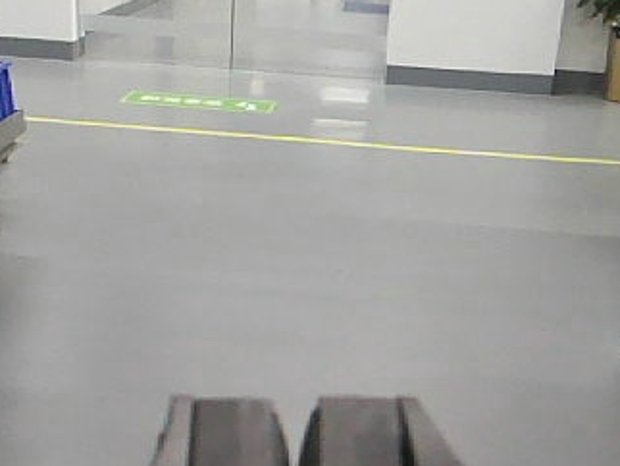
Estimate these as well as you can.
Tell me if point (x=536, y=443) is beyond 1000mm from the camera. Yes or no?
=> yes
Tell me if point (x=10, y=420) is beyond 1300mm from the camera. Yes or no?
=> yes
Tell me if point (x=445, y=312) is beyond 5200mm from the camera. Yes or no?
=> no
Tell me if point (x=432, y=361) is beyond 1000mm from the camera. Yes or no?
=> yes
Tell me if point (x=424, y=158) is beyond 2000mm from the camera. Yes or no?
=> yes
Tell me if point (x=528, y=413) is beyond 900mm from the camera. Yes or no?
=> yes
